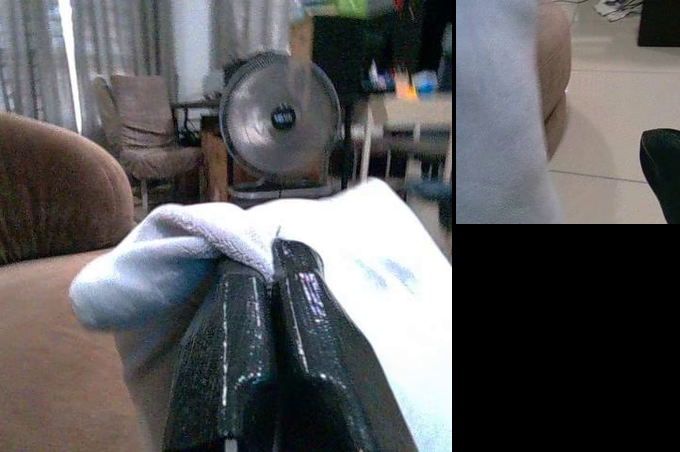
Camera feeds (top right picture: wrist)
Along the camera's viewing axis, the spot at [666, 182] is 9.5 centimetres out.
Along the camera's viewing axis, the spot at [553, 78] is 65.6 centimetres out.
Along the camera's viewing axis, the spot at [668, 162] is 9.3 centimetres out.
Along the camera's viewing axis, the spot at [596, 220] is 67.3 centimetres out.
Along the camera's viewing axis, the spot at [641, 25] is 117.4 centimetres out.
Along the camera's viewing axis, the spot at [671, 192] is 9.3 centimetres out.
